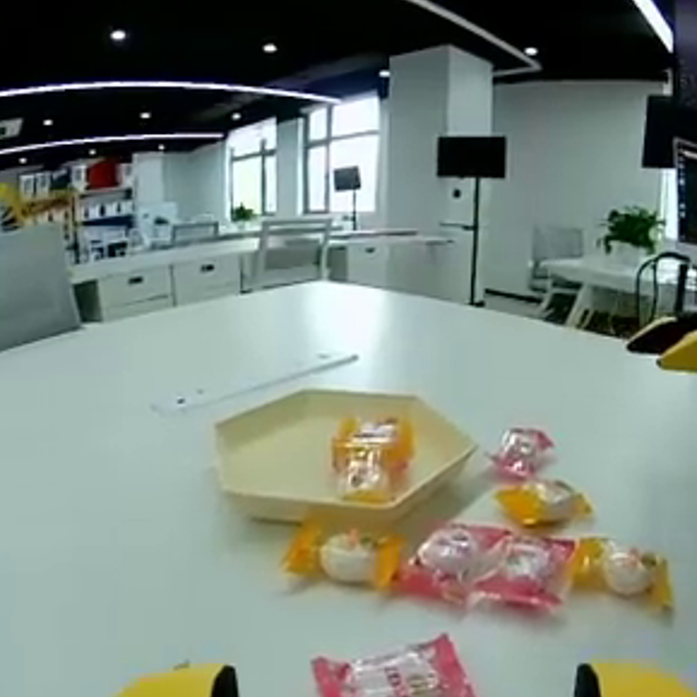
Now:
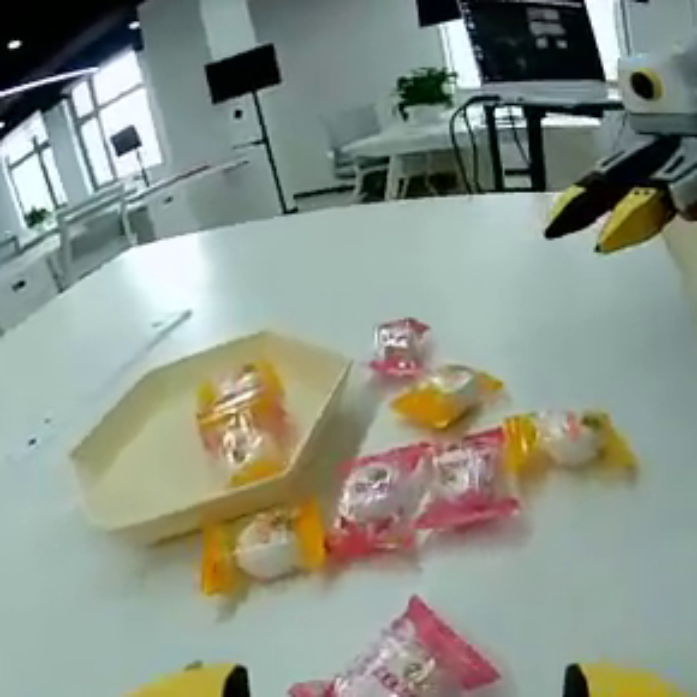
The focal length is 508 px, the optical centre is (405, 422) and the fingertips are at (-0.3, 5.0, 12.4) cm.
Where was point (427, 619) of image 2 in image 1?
[448, 653]
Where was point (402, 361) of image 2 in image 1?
[519, 463]
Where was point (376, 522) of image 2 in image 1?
[443, 572]
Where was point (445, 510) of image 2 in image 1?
[502, 585]
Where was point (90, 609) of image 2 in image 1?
[182, 543]
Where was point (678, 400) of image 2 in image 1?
out of view
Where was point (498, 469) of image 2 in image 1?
[558, 571]
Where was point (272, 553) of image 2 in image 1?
[352, 561]
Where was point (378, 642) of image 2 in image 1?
[401, 651]
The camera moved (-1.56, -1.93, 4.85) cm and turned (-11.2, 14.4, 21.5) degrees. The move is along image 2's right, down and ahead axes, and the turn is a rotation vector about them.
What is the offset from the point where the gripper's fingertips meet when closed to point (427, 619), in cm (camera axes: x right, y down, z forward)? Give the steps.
Same point in image 1: (448, 653)
Lens distortion: large, but it mostly cancels out here
Without the rotation = (448, 653) rotated by (11.2, -14.4, -21.5) degrees = (382, 536)
Shift in y = 536 − 619 = -83 px
Pixels from centre = 536 − 422 = 114 px
Depth = (focal length × move down − pixels from centre × move ahead) ÷ shift = (508 × (-1.93) − 114 × 4.85) ÷ (-83) = (-980.44 − 552.9) ÷ (-83) = -1533.34 ÷ (-83) = 18.5 cm
Right of the camera ≈ 0.8 cm
Down from the camera ≈ 7.5 cm
Offset = (right, down, depth) − fingertips = (0.8, 7.5, 18.5) − (-0.3, 5.0, 12.4) = (1.1, 2.5, 6.1) cm
Between the fingers? no
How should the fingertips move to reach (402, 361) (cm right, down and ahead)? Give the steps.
Same point in image 1: (519, 463)
Lens distortion: too large to triangulate
Depth ≈ 37.0 cm
Right of the camera = (x − centre x) × depth ÷ focal length = (402 − 405) × 37.0 ÷ 508 = -0.2 cm
Down from the camera = (y − centre y) × depth ÷ focal length = (361 − 422) × 37.0 ÷ 508 = -4.4 cm
Offset = (right, down, depth) − fingertips = (-0.2, -4.4, 37.0) − (-0.3, 5.0, 12.4) = (0.1, -9.4, 24.6) cm
Between the fingers? no
